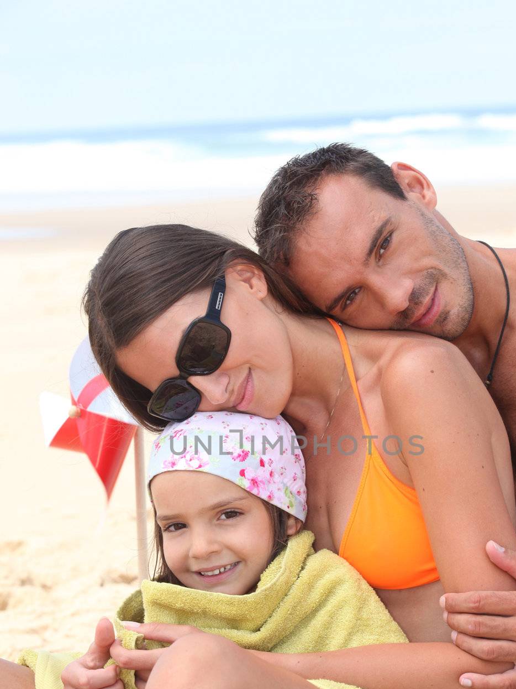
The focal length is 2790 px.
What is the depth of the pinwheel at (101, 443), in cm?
339.6
